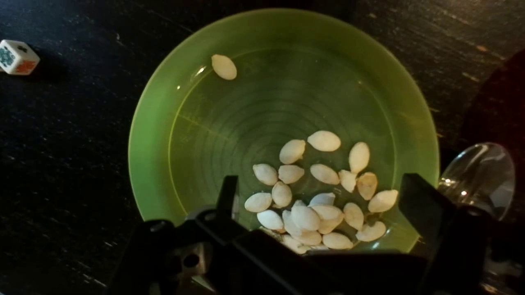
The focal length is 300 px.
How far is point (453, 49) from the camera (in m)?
0.172
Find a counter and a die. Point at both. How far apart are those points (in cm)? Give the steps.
Counter: at (61, 164), depth ≈ 22.8 cm
Die: at (20, 57), depth ≈ 20.1 cm
Gap across the image ≈ 7.3 cm
Depth gap = 22.8 − 20.1 = 2.7 cm
Total distance = √(gap across the image² + depth gap²) = √(7.3² + 2.7²) = 7.8 cm
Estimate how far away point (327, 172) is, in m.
0.191
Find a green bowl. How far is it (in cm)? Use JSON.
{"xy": [149, 139], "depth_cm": 19.7}
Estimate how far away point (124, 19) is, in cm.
19.9
